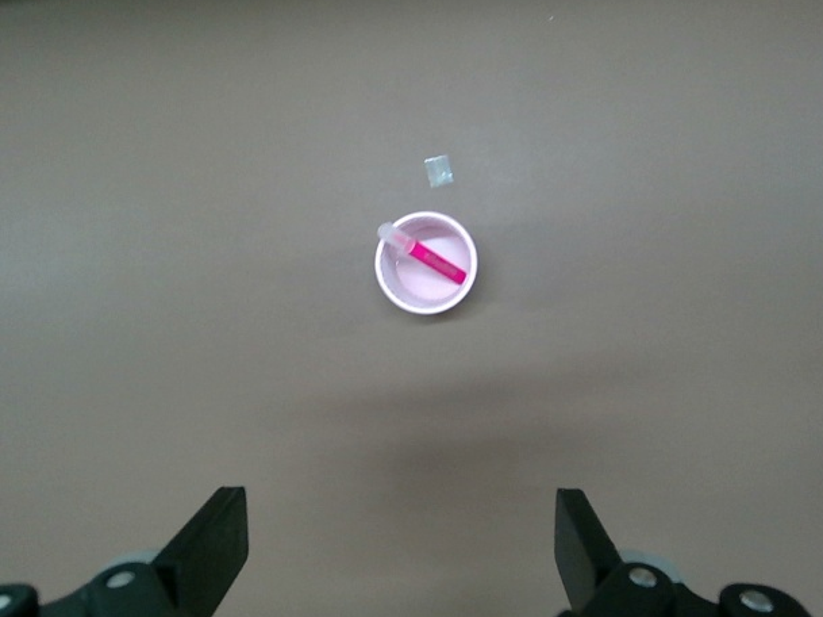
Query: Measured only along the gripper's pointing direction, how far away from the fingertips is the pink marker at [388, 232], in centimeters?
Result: about 30.5 centimeters
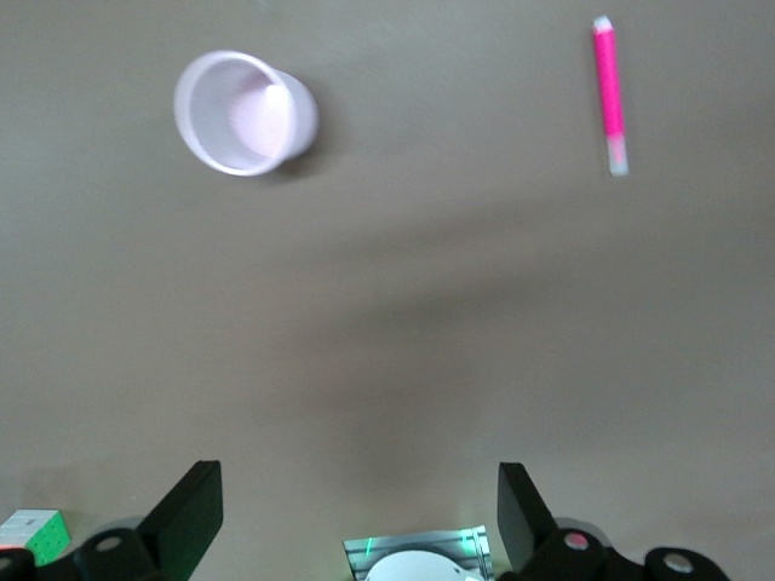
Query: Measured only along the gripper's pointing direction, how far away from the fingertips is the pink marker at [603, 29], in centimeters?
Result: about 25.2 centimeters
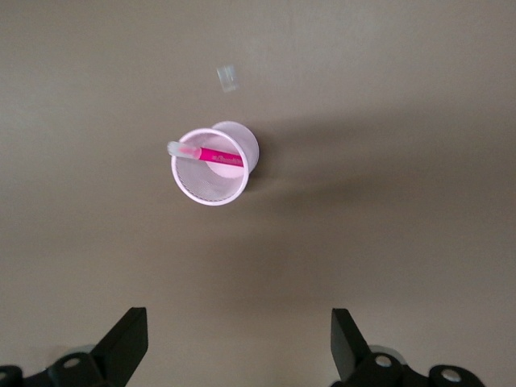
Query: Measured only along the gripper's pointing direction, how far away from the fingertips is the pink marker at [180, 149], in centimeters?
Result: about 18.1 centimeters
